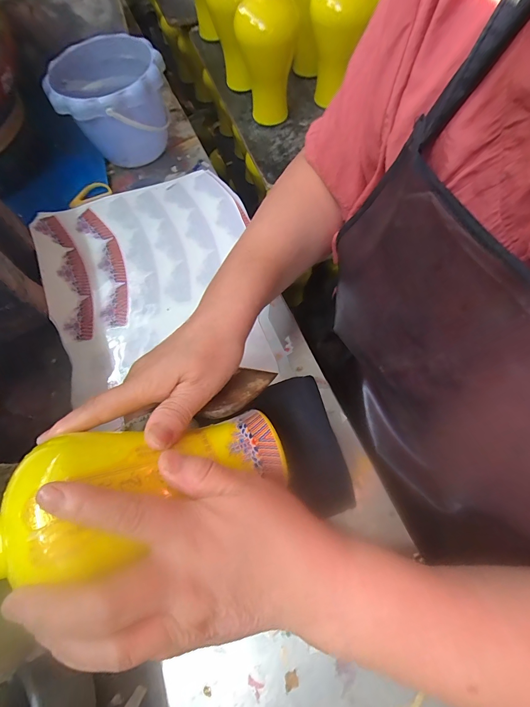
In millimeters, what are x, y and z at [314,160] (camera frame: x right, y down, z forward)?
(47, -184, 317)

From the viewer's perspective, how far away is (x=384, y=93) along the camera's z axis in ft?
0.69

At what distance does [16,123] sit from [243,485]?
1.981ft

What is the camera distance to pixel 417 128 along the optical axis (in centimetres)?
19.8

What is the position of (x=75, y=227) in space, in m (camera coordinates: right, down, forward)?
(-0.268, -0.179, 0.470)

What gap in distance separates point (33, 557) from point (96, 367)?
0.25m

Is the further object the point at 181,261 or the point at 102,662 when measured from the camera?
the point at 181,261

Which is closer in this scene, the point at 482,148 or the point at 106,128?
the point at 482,148

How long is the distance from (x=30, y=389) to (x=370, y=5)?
0.79m

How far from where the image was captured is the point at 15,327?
39.3 centimetres

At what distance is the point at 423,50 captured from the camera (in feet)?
0.60

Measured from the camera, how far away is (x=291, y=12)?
0.52 metres

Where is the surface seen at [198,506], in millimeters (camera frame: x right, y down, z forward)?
(-38, 87, 189)

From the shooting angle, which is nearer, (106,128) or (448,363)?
(448,363)

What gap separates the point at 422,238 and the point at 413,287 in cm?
3.1

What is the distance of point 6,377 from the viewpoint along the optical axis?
0.38m

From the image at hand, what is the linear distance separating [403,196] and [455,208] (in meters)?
0.03

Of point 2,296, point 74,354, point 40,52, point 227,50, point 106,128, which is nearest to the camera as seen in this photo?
point 2,296

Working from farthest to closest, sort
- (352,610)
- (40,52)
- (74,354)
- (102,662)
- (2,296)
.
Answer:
(40,52)
(74,354)
(2,296)
(352,610)
(102,662)

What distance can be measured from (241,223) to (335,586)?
41.8 centimetres

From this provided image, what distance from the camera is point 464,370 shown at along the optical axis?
0.19m

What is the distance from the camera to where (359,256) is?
0.26 m

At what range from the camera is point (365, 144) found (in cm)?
24.8
